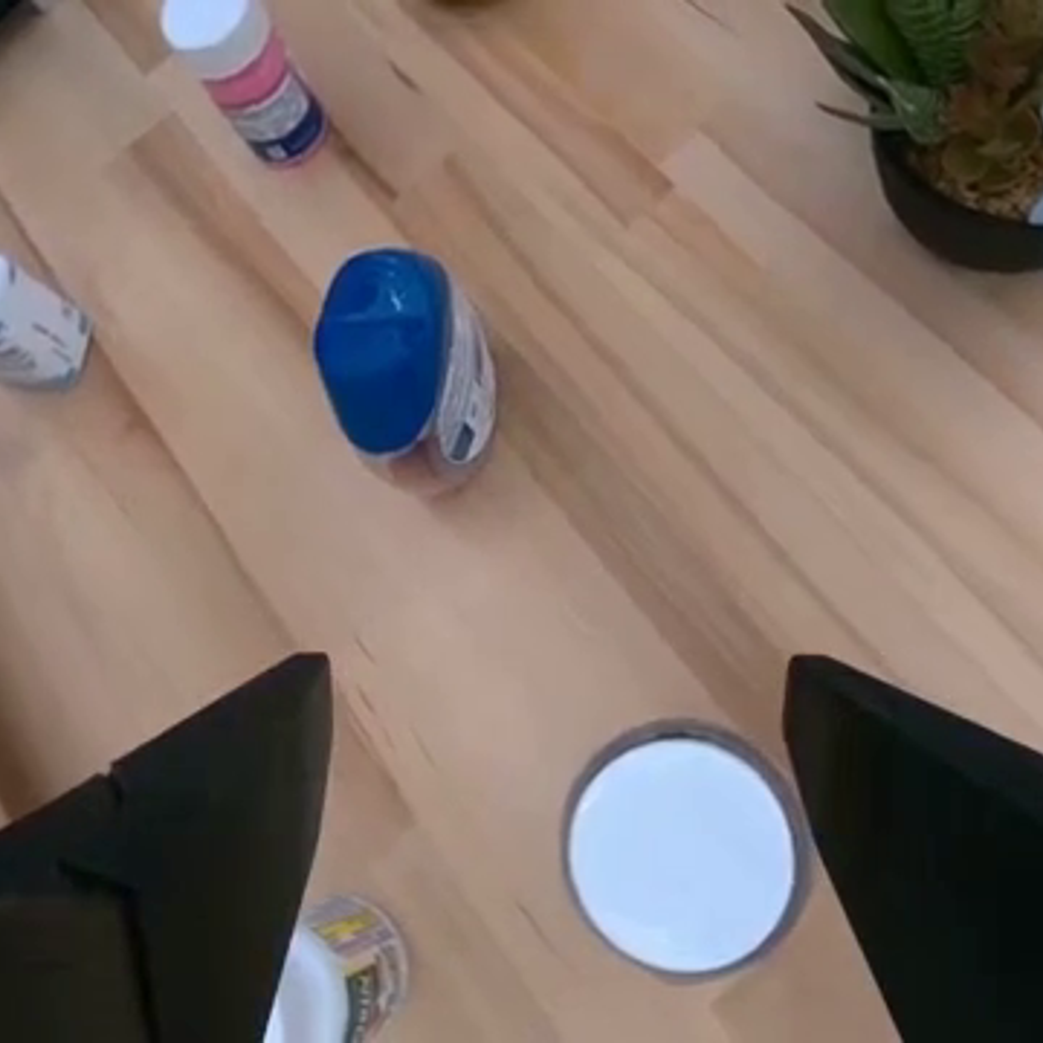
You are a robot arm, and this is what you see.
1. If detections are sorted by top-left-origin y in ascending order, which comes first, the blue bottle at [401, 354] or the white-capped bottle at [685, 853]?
the blue bottle
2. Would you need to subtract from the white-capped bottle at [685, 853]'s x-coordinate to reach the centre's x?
yes
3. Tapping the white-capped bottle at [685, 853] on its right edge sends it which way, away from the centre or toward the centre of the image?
toward the centre
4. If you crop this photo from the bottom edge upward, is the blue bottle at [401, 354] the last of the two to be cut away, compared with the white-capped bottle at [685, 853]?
yes
